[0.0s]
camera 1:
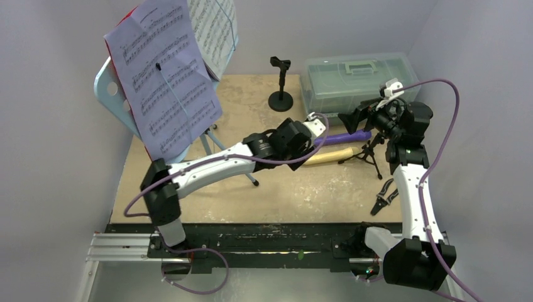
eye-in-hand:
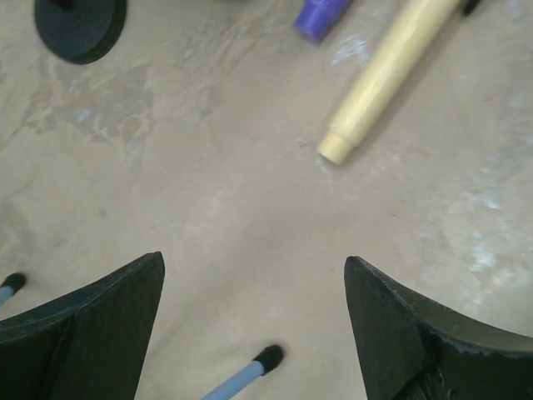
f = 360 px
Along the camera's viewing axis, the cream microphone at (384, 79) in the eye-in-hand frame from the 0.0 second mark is 27cm out.
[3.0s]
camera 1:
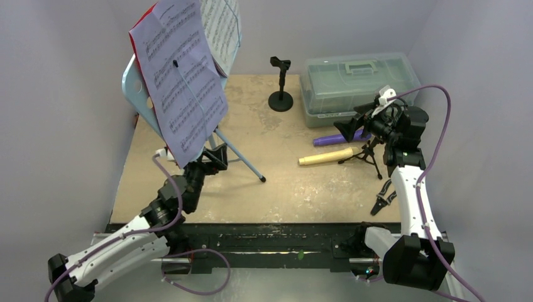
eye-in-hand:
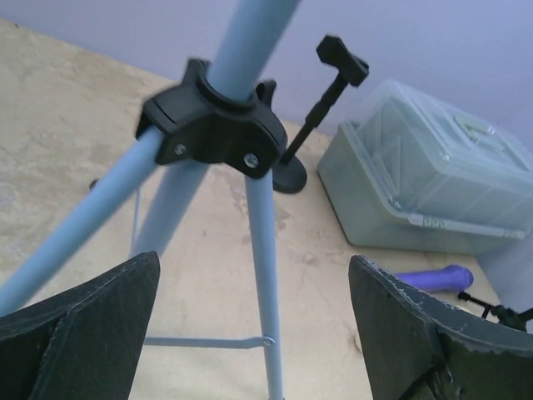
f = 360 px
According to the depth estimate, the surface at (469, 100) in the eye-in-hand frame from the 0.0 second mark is 28cm from the camera.
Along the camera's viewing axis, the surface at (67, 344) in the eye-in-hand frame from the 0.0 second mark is 8cm out.
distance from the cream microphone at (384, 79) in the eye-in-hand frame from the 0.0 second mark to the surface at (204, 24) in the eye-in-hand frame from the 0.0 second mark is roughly 18cm
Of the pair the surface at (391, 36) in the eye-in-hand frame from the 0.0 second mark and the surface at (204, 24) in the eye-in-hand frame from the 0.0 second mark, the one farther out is the surface at (204, 24) in the eye-in-hand frame from the 0.0 second mark.
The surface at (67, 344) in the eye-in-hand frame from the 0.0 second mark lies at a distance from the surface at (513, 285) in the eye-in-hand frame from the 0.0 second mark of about 31cm.
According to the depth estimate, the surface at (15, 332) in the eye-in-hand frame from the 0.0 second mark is 7cm from the camera.
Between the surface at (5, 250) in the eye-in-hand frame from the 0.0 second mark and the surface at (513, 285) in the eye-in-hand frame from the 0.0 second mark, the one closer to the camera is the surface at (513, 285) in the eye-in-hand frame from the 0.0 second mark.
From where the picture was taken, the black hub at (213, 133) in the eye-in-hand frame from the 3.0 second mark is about 14cm away.
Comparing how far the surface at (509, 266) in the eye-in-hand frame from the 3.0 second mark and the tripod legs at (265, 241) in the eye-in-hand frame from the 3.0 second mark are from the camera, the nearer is the tripod legs at (265, 241) in the eye-in-hand frame from the 3.0 second mark.
